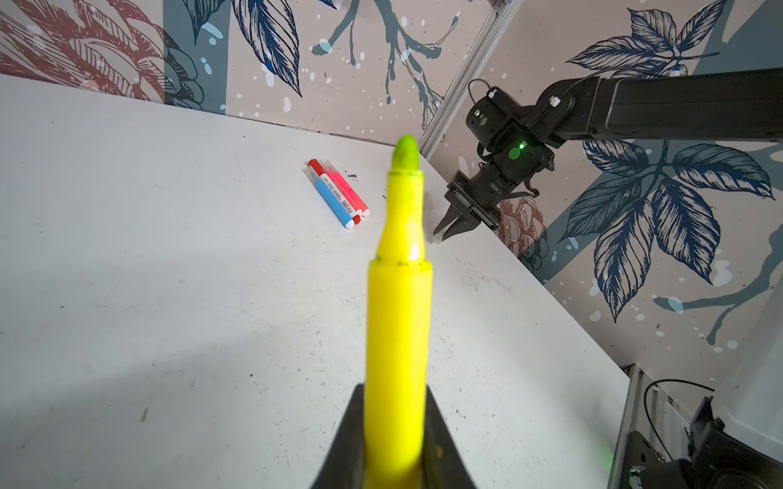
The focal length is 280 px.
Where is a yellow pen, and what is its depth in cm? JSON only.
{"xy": [401, 270], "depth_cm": 6.2}
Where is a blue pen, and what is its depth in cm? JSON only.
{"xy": [338, 209], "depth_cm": 43.2}
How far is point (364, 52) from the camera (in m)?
0.596
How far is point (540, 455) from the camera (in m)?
0.317
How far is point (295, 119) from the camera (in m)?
0.603
